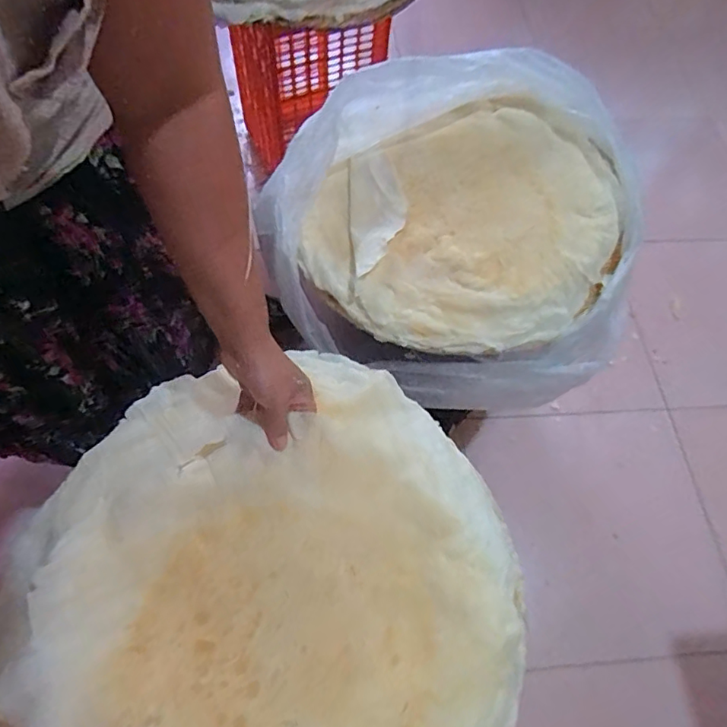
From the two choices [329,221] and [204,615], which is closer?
[204,615]

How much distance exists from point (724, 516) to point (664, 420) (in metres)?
0.414

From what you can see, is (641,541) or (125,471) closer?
(125,471)

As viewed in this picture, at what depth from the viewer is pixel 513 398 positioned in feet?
2.465

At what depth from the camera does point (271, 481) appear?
56.4cm

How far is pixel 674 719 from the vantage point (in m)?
1.015

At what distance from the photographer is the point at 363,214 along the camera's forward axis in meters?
0.767

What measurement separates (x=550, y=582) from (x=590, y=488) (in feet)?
0.752

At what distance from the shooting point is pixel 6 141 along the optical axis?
268 millimetres

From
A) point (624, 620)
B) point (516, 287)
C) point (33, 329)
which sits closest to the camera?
point (33, 329)

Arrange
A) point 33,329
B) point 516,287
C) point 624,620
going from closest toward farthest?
point 33,329 → point 516,287 → point 624,620

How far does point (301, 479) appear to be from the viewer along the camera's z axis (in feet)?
1.879

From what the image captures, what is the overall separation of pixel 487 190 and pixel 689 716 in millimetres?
1068

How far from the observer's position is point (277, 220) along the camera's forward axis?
0.692 m

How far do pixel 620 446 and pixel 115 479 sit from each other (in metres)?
1.087

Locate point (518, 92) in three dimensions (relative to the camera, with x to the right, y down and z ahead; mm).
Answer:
(262, -460, 889)

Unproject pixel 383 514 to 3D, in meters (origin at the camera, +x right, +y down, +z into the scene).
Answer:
(0.022, 0.167, 0.580)

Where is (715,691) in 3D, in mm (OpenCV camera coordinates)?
(681, 635, 1015)

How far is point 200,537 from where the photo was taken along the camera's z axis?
1.789 ft

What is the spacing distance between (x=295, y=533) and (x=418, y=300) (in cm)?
34.1

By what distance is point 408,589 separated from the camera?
555 mm

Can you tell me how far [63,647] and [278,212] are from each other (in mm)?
536

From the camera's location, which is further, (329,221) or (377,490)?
(329,221)
